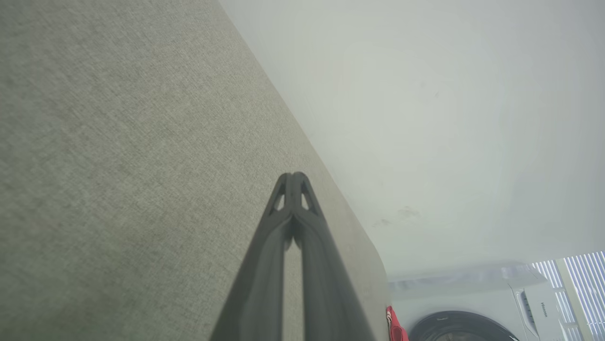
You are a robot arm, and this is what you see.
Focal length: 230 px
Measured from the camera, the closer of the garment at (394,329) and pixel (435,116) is the garment at (394,329).
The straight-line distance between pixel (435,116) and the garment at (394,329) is 52.5 cm.
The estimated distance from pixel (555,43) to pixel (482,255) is 78.1 cm.
